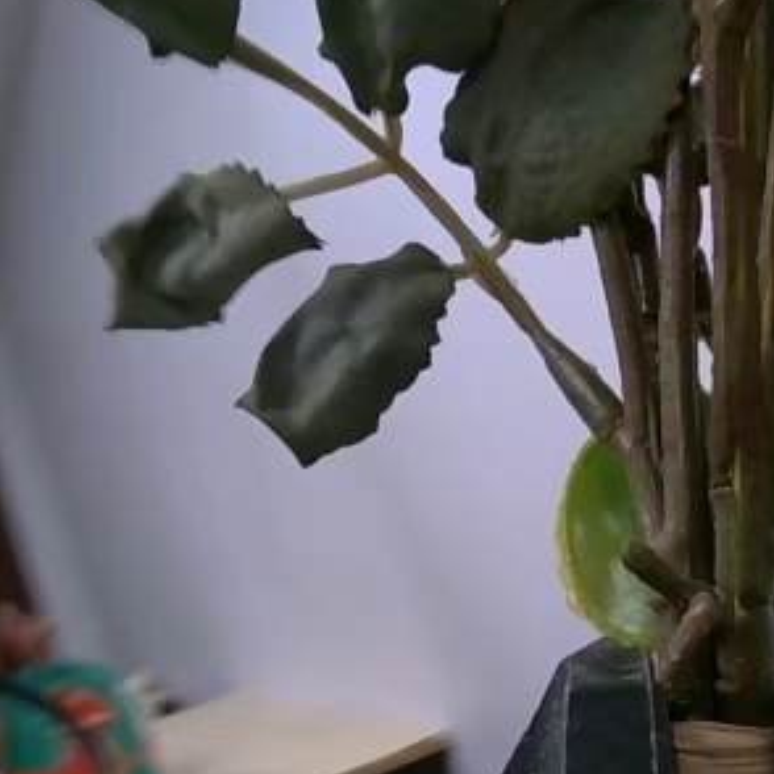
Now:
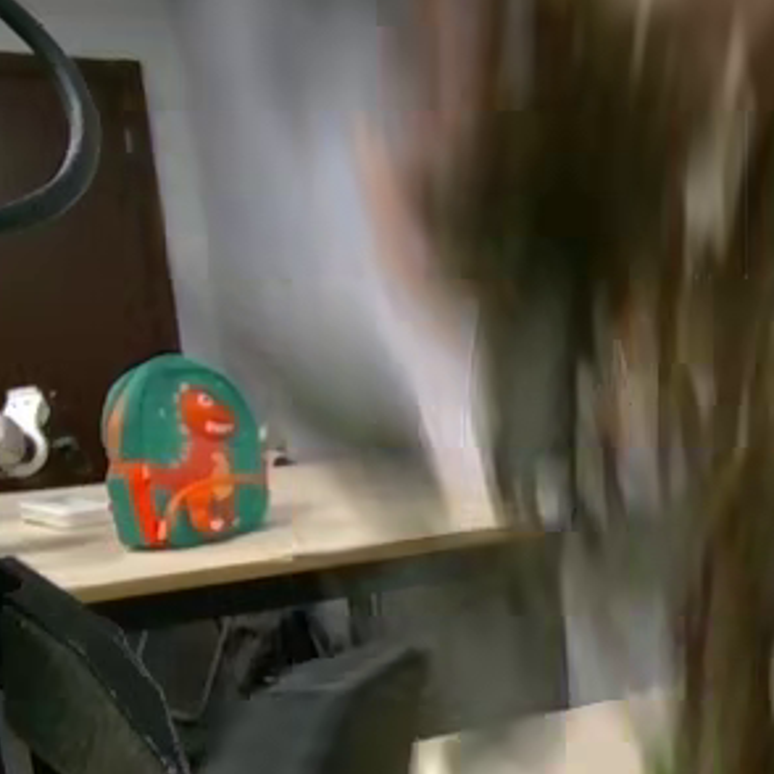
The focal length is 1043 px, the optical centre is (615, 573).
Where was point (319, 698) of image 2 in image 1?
on the gripper
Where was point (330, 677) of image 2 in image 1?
on the gripper
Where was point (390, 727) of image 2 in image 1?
on the gripper
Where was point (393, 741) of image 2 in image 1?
on the gripper
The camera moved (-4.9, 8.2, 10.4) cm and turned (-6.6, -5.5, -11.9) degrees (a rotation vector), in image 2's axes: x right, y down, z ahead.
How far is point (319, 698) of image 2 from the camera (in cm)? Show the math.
In image 1: it moves with the camera, so can't triangulate
Depth by eye: about 9.0 cm
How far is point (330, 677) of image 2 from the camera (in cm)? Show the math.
In image 1: it moves with the camera, so can't triangulate
Depth by eye: about 9.8 cm
